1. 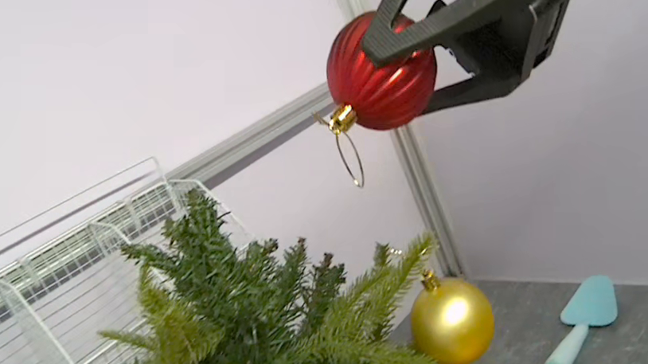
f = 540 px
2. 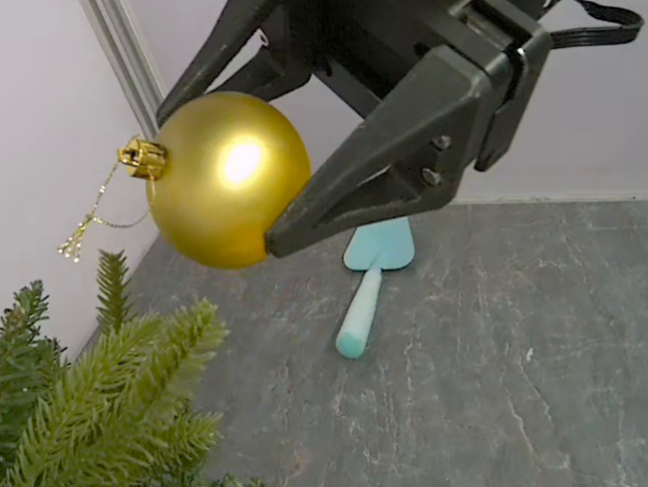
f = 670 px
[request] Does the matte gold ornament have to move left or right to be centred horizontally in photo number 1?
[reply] left
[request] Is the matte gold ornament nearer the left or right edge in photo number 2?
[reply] left
